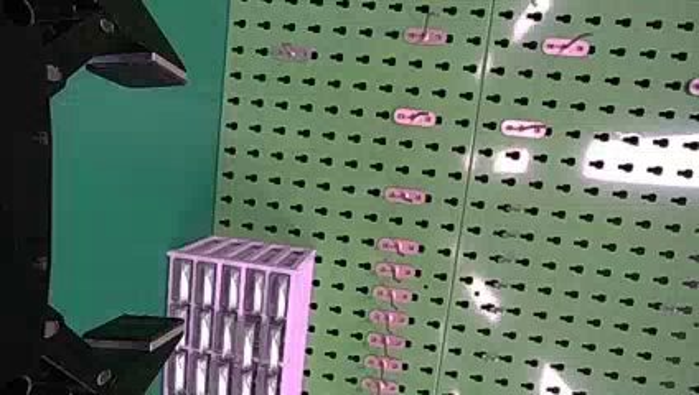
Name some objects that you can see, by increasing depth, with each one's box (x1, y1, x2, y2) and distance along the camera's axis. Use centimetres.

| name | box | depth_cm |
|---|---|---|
| pink pegboard hook | [542, 36, 592, 58] | 63.6 |
| pink pegboard hook | [404, 26, 448, 46] | 65.8 |
| pink pegboard hook | [501, 120, 547, 138] | 66.1 |
| green pegboard | [216, 0, 699, 395] | 66.8 |
| pink pegboard hook | [394, 109, 437, 127] | 67.6 |
| pink pegboard hook | [384, 188, 427, 204] | 69.7 |
| pink pegboard hook | [378, 239, 420, 255] | 70.1 |
| pink pegboard hook | [376, 262, 417, 281] | 70.8 |
| pink pegboard hook | [373, 286, 412, 308] | 71.2 |
| pink pegboard hook | [369, 309, 409, 328] | 71.9 |
| pink pegboard hook | [368, 332, 407, 349] | 72.5 |
| pink pegboard hook | [364, 356, 402, 375] | 73.1 |

